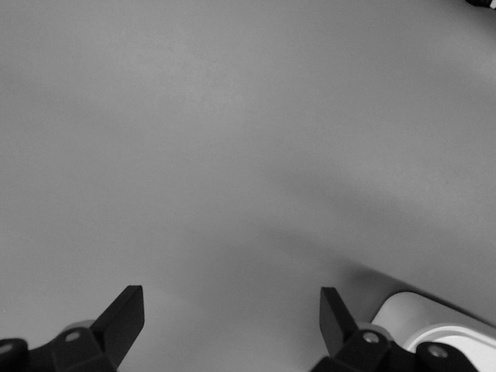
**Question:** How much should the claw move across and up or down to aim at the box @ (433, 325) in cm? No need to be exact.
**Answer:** right by 27 / down by 15

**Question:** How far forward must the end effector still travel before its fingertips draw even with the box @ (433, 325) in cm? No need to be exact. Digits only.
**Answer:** 24

